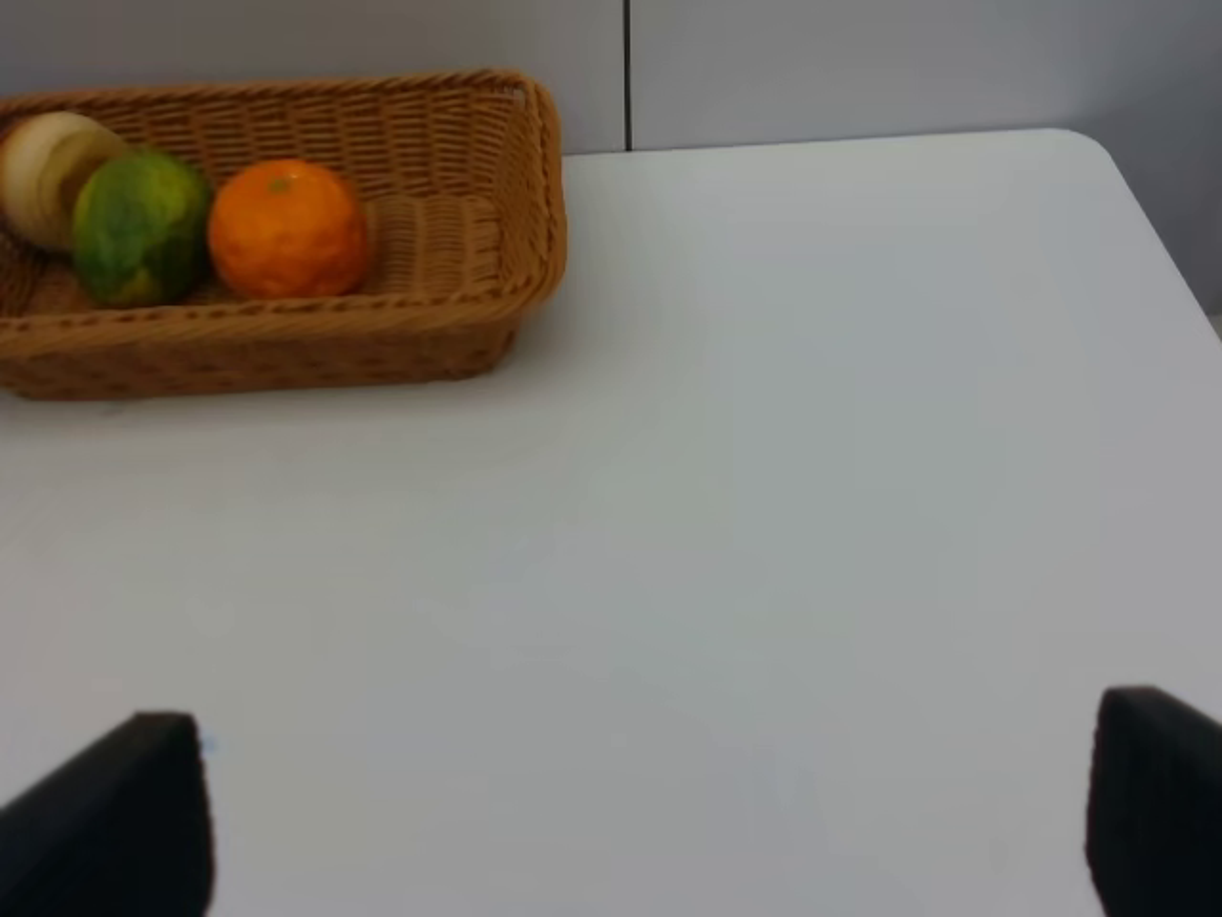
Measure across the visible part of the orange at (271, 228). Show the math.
Physical size ≈ 7.0 cm
Endpoints: (209, 228), (365, 228)
Size in pixels = 365 − 209 = 156 px
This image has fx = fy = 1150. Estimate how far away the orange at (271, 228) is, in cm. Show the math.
Distance from the camera = focal length × physical size / size in pixels = 1150 × 7.0 / 156 = 51.6 cm
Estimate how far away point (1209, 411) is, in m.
0.517
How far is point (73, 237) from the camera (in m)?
0.542
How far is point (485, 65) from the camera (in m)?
0.628
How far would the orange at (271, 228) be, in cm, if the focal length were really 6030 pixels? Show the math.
Distance from the camera = focal length × physical size / size in pixels = 6030 × 7.0 / 156 = 270.6 cm
